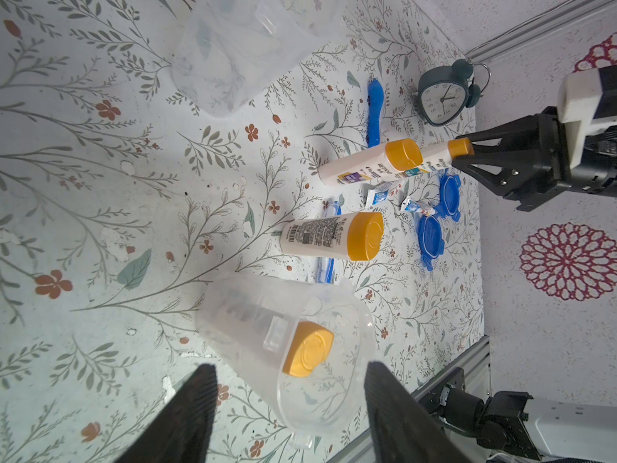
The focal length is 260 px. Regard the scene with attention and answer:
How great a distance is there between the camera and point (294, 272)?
299mm

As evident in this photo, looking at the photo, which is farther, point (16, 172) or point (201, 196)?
point (201, 196)

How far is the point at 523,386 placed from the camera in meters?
0.71

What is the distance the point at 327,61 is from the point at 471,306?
23.17 inches

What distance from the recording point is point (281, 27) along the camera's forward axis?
13.8 cm

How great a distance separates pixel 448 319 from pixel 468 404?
0.16 meters

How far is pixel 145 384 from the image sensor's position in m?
0.20

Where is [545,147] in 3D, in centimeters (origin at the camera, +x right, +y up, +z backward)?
(24.9, 8.3, -28.2)

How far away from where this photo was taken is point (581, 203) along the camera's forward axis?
624 mm

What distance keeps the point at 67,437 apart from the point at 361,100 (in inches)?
17.77

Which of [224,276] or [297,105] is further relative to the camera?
[297,105]

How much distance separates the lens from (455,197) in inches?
23.10

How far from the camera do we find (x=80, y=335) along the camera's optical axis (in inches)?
7.04

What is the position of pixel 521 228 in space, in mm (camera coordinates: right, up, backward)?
(559, 7, -704)

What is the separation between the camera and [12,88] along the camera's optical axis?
159mm

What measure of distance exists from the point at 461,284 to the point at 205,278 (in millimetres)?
570

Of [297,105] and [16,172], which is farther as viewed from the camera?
[297,105]

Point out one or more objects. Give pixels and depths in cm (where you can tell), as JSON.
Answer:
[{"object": "toothbrush", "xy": [325, 266], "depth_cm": 32.8}, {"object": "clear cup", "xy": [235, 60]}]
